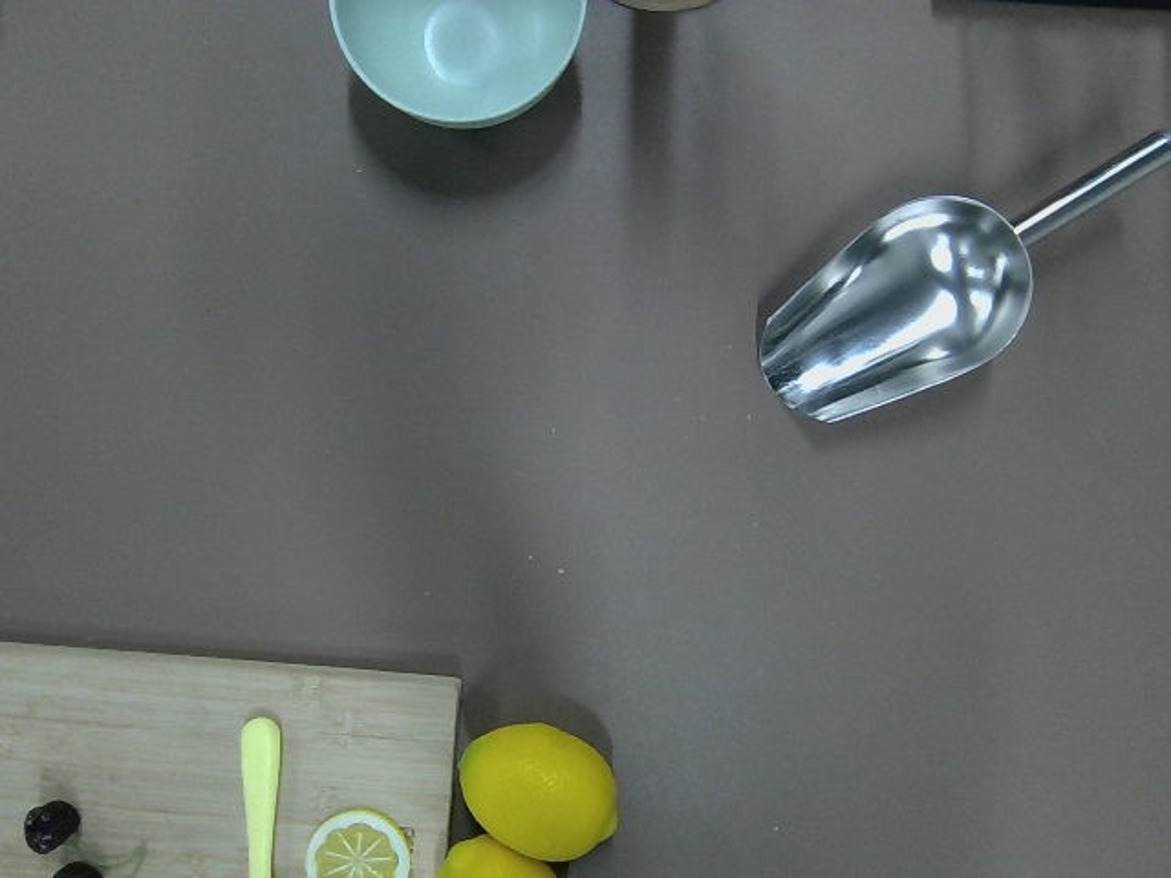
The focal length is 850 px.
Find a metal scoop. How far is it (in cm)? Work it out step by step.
Pixel: (928, 293)
Edges: (944, 197), (1004, 346)
Size in the image = sqrt((1004 - 944)^2 + (346 - 197)^2) = 161 px
Actual size ≈ 8.8 cm
Distance from the camera = focal length * actual size / size in the image = 850 * 8.8 / 161 = 46.5 cm
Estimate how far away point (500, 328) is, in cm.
49.6
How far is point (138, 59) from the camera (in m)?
0.494
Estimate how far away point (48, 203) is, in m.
0.494
